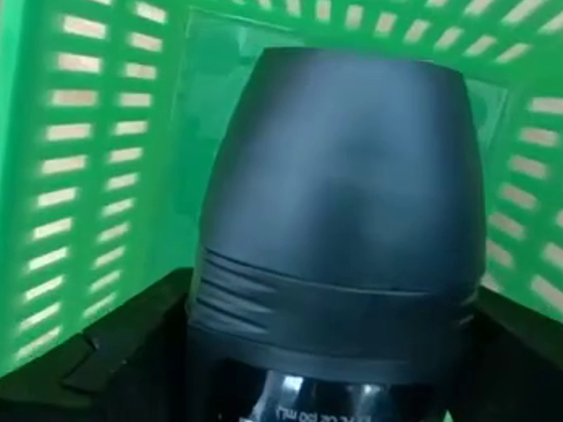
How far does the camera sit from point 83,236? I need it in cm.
12.5 cm
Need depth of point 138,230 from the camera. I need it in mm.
147 mm
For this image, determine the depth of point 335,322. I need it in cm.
7.4 cm
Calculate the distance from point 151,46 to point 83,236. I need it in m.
0.050 m
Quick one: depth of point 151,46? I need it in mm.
127 mm
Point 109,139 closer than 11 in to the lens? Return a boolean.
True
